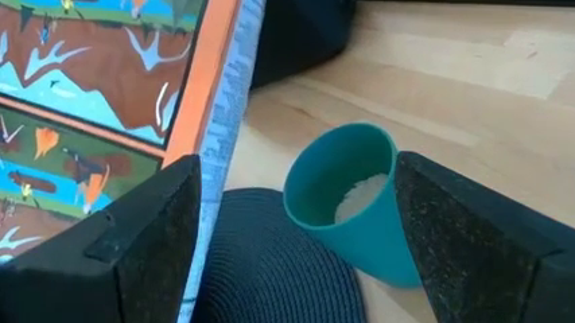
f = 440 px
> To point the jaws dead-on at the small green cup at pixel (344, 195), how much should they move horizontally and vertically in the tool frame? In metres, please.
Right by 0.055 metres and down by 0.121 metres.
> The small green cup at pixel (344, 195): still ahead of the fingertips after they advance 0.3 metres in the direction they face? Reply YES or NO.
NO.
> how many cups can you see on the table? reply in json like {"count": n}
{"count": 1}
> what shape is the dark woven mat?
round, as far as it shows
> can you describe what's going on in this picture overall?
a gripper's two black fingers are reaching over a light wooden table, with a tilted teal cup holding something white between them. a dark woven mat lies partly under the cup, and a colorful patterned cloth with an orange and blue border covers the left side. there's also something black near the top.
